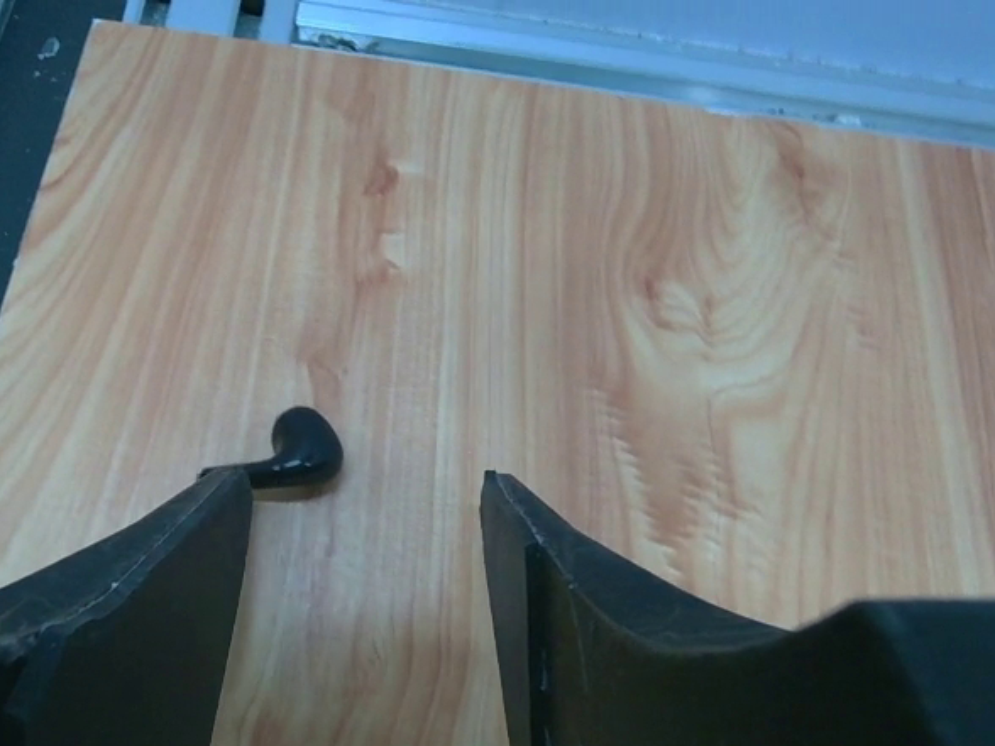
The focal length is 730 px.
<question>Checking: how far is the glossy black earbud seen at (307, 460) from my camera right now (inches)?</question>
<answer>Around 6.4 in</answer>
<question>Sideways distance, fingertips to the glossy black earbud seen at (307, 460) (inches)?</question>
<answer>0.5 in to the left</answer>
